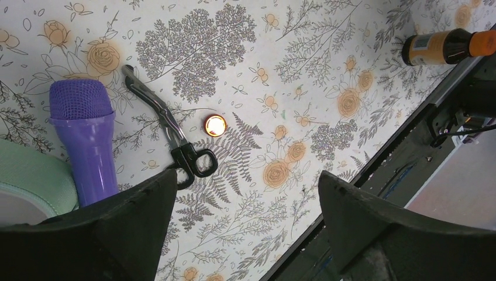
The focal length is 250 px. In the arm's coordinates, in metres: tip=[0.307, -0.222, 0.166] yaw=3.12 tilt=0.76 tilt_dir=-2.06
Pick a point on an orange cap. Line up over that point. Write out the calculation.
Orange cap: at (482, 41)
Going straight down, the gripper lands at: (195, 133)
Offset right in the picture ≈ 0.324 m
Offset up in the picture ≈ 0.105 m
Picture right, in the arm's axes = (cos(yaw), sin(yaw)) = (cos(3.12), sin(3.12)) = (-1.000, 0.022)
Picture up, in the arm's axes = (-sin(yaw), cos(yaw)) = (-0.022, -1.000)
Move = offset right * picture right + offset up * picture up = 0.324 * (-1.000, 0.022) + 0.105 * (-0.022, -1.000) = (-0.326, -0.098) m
New position = tip + move = (0.307, -0.222) + (-0.326, -0.098) = (-0.019, -0.320) m
Distance to move = sqrt((-0.326)^2 + (-0.098)^2) = 0.340 m
Lined up before the move (within 0.02 m)? 0.340 >= 0.02, so no
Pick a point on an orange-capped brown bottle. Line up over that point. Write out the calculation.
Orange-capped brown bottle: at (440, 48)
Going straight down, the gripper lands at: (195, 133)
Offset right in the picture ≈ 0.314 m
Offset up in the picture ≈ 0.103 m
Picture right, in the arm's axes = (cos(yaw), sin(yaw)) = (cos(3.12), sin(3.12)) = (-1.000, 0.022)
Picture up, in the arm's axes = (-sin(yaw), cos(yaw)) = (-0.022, -1.000)
Move = offset right * picture right + offset up * picture up = 0.314 * (-1.000, 0.022) + 0.103 * (-0.022, -1.000) = (-0.316, -0.096) m
New position = tip + move = (0.307, -0.222) + (-0.316, -0.096) = (-0.009, -0.318) m
Distance to move = sqrt((-0.316)^2 + (-0.096)^2) = 0.330 m
Lined up before the move (within 0.02 m)? 0.330 >= 0.02, so no
